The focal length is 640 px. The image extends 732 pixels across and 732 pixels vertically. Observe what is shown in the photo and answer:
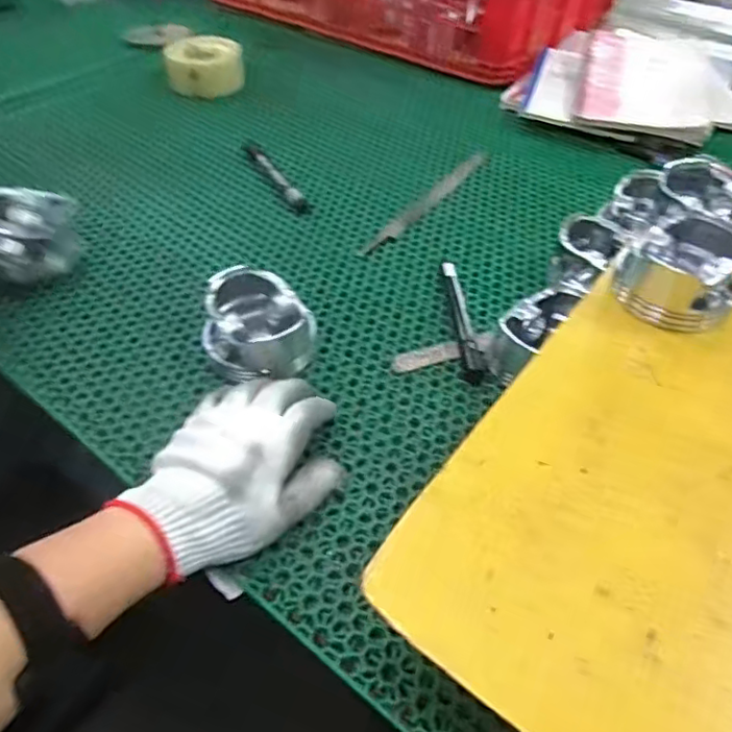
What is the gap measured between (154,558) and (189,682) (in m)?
0.436

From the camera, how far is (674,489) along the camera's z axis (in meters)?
0.361

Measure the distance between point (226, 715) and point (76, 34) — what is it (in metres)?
1.124

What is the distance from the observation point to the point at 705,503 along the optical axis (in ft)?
1.163

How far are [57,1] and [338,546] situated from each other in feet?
3.712

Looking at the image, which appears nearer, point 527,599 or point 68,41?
point 527,599

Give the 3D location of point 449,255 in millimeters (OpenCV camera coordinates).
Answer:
(80, -105, 606)

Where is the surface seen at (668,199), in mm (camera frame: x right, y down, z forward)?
(245, -134, 514)

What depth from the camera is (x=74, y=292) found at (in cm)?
55.2

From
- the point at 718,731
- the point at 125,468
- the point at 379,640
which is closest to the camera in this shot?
the point at 718,731

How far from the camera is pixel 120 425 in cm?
46.0

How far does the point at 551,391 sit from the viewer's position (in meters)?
0.409

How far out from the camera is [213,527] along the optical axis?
356 millimetres

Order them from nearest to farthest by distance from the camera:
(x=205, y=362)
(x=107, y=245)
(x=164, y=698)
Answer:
1. (x=205, y=362)
2. (x=107, y=245)
3. (x=164, y=698)

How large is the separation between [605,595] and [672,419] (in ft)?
0.446

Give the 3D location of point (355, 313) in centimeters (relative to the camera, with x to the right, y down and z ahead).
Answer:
(-0.9, -4.5, 54.5)

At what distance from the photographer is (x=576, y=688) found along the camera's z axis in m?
0.291

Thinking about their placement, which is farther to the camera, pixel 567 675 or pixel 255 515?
pixel 255 515

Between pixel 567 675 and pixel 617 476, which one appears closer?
pixel 567 675

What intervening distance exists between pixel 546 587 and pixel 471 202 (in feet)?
1.484

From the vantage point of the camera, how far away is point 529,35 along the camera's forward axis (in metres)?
0.839

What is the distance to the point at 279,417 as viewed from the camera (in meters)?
0.416

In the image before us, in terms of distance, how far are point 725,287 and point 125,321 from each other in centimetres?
46.9
